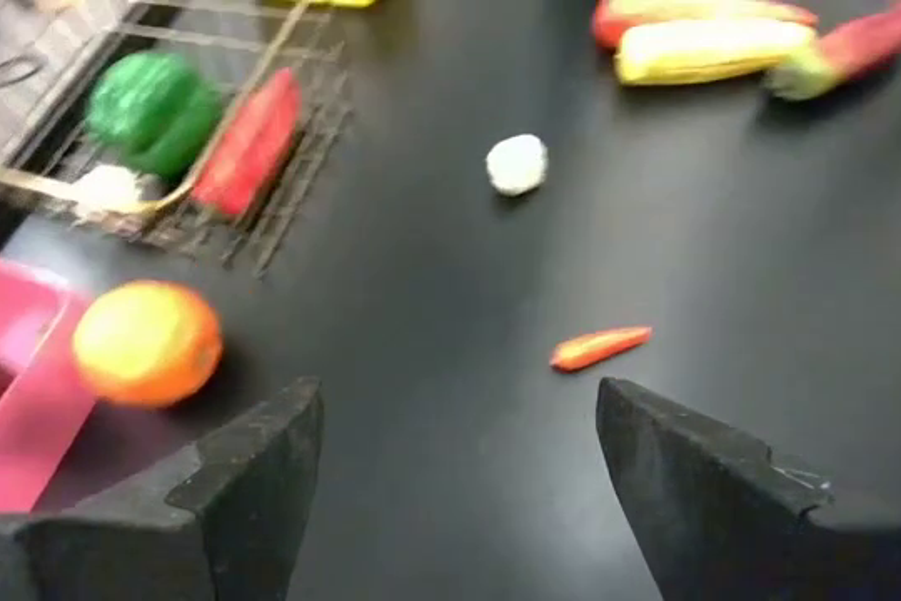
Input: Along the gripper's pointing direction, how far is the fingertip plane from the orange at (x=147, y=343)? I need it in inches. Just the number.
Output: 6.5
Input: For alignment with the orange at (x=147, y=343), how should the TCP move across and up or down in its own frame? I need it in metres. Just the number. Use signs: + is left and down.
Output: (0.152, 0.061)
